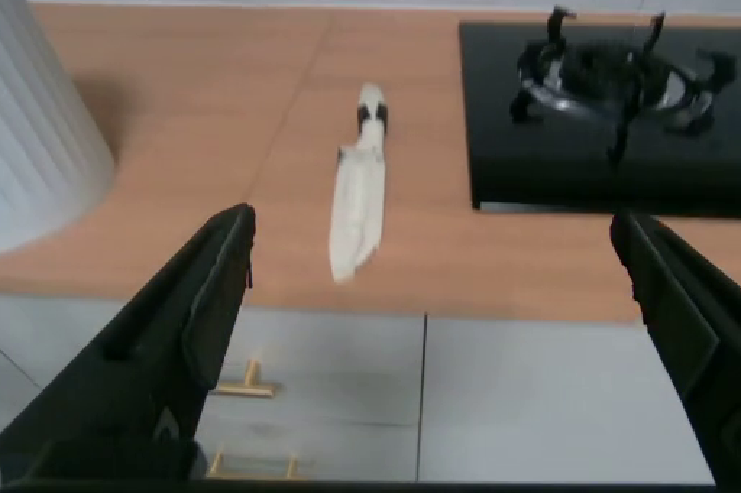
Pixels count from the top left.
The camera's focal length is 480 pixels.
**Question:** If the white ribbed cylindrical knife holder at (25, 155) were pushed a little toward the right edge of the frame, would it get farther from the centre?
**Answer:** no

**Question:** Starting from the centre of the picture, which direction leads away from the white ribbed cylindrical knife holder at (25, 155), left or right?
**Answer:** right

